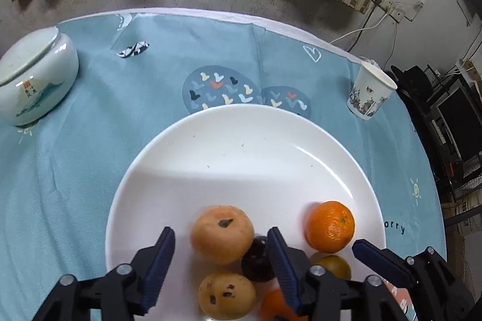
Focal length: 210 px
From where the picture was taken, the sharp orange at 331,227 is about 14.4 centimetres away.
For the brown pear at 222,235, the width is 4.1 centimetres.
Checking the smaller tan fruit at 227,295 against the dark plum at 257,263, the one with less depth is the smaller tan fruit.
Of the white plate at 237,153 and the paper cup at 370,92, nearest the camera position is the white plate.
